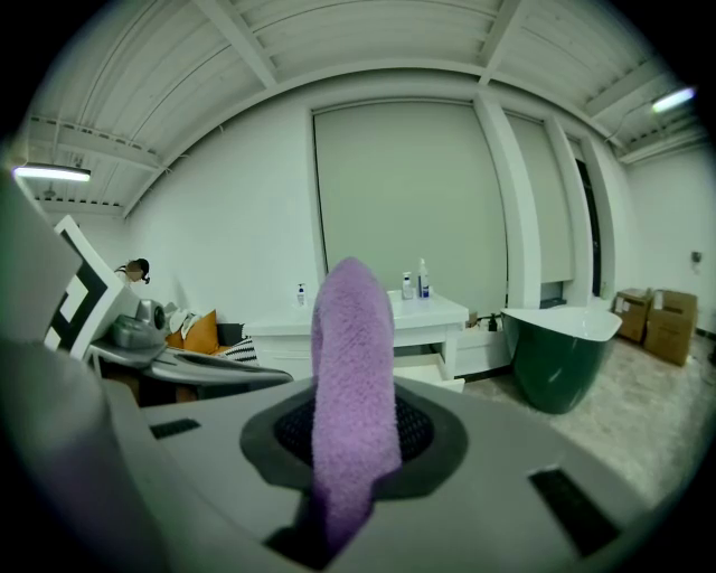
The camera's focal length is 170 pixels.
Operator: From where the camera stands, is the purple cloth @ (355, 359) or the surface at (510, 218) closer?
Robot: the purple cloth @ (355, 359)
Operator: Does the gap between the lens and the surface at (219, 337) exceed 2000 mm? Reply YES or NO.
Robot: NO
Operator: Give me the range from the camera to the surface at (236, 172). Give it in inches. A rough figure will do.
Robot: 44 in
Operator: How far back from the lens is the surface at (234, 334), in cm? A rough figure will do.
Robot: 121 cm
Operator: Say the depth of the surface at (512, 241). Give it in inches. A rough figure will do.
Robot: 43 in
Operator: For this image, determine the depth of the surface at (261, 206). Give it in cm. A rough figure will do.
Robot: 113 cm
